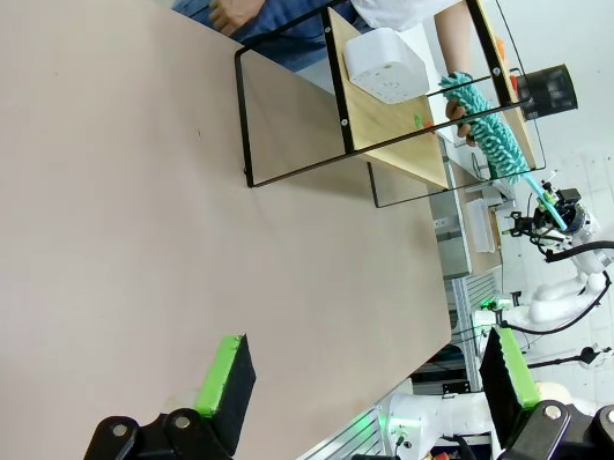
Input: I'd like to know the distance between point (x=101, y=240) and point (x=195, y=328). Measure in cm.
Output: 13.8 cm
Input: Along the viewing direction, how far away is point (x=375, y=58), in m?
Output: 0.480 m
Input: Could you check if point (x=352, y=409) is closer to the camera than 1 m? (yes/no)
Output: yes
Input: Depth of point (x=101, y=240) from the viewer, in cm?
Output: 35.2 cm
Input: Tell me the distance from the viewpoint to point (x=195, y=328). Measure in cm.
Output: 42.4 cm
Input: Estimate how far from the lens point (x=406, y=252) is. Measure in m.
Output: 0.969 m
